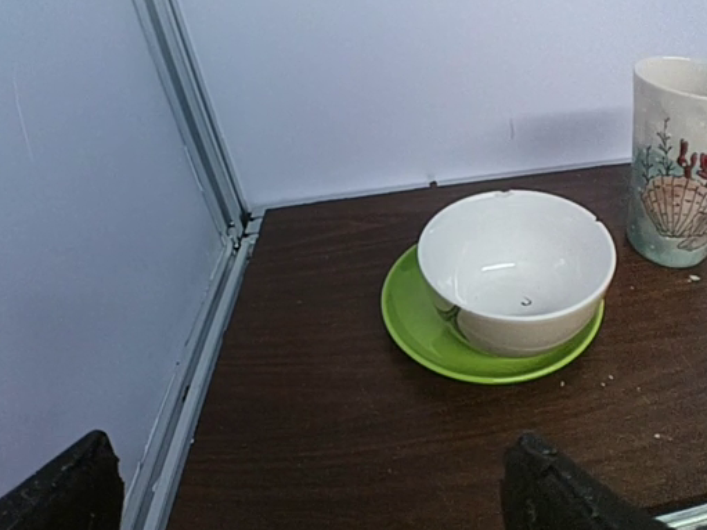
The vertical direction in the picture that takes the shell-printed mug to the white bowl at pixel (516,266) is down.
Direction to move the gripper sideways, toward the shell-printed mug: right.
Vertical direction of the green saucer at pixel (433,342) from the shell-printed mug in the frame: down
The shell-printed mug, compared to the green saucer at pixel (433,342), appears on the right side in the image.
